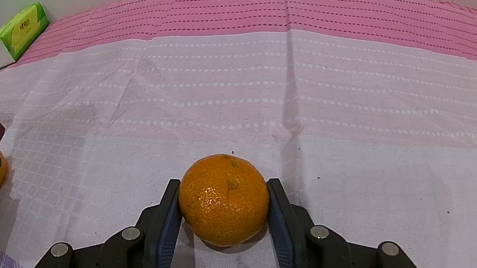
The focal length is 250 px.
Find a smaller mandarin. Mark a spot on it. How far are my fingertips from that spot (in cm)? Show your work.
Where the fingertips would meet: pixel (225, 191), depth ≈ 12.9 cm
Smaller mandarin: pixel (223, 195), depth ≈ 9.3 cm
Forward = object depth - fingertip depth = 9.3 - 12.9 = -3.6 cm
Right of the fingertips ≈ -0.1 cm
Down from the fingertips ≈ -0.8 cm
Distance = √(forward² + right² + down²) = √((-3.6)² + (-0.1)² + (-0.8)²) = 3.7 cm
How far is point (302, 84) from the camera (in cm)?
17.2
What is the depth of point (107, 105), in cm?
19.0
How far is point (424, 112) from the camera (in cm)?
14.0
